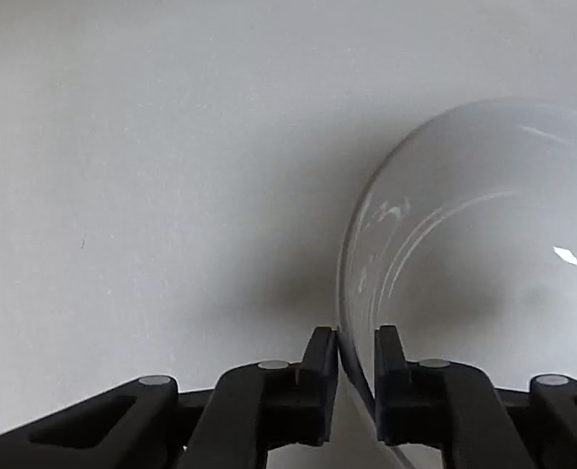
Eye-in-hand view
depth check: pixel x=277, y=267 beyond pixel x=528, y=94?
No.
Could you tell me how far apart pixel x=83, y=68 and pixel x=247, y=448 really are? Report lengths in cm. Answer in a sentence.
I'd say 26.3 cm.
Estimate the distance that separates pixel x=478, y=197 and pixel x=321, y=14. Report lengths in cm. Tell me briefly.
roughly 17.1 cm
